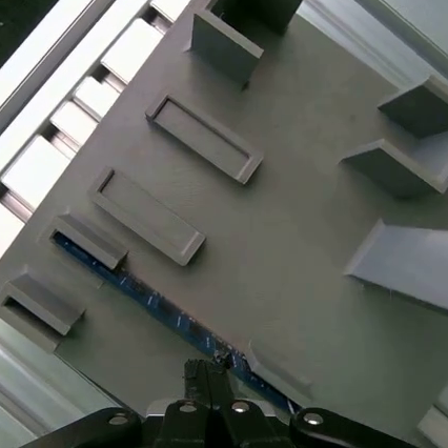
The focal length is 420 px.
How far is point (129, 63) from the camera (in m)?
0.214
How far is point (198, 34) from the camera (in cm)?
18.4
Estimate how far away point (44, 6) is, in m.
1.052
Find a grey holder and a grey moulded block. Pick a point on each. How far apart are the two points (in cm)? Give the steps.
Grey holder: pixel (440, 127), depth ~ 18.7 cm
Grey moulded block: pixel (26, 304), depth ~ 18.2 cm
Offset in the image plane ~ 20.1 cm
Depth offset = 18.7 - 18.2 = 0.5 cm
Total distance = sqrt(offset in the image plane**2 + depth offset**2) = sqrt(20.1**2 + 0.5**2) = 20.1 cm
